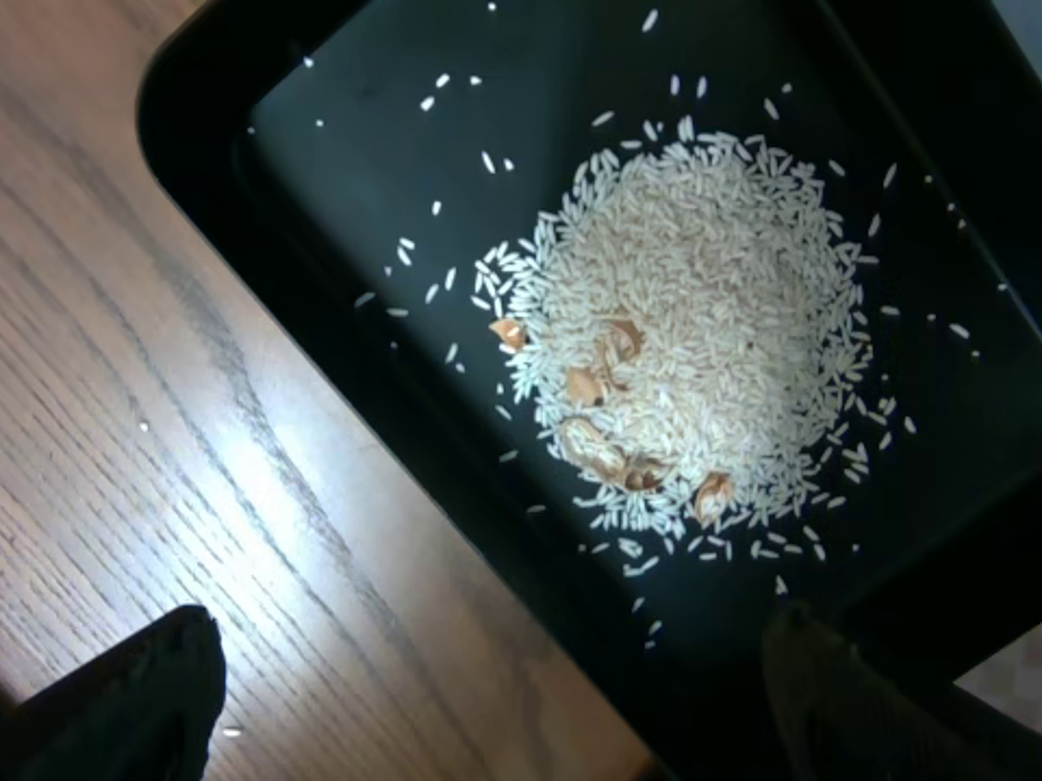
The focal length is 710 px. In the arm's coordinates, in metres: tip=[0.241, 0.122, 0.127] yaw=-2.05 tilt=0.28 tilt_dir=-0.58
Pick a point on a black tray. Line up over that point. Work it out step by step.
Black tray: at (1008, 508)
Where the gripper would land: (475, 422)
Offset right in the image ≈ 0.177 m
Offset up in the image ≈ -0.028 m
Image right, in the arm's axes = (cos(yaw), sin(yaw)) = (cos(-2.05), sin(-2.05)) = (-0.461, -0.887)
Image up, in the arm's axes = (-sin(yaw), cos(yaw)) = (0.887, -0.461)
Move = offset right · image right + offset up · image up = 0.177 · (-0.461, -0.887) + (-0.028) · (0.887, -0.461) = (-0.106, -0.144) m
New position = tip + move = (0.241, 0.122) + (-0.106, -0.144) = (0.135, -0.022) m
Distance to move = √((-0.106)² + (-0.144)²) = 0.179 m
Lined up before the move (within 0.02 m)? 0.179 ≥ 0.02, so no
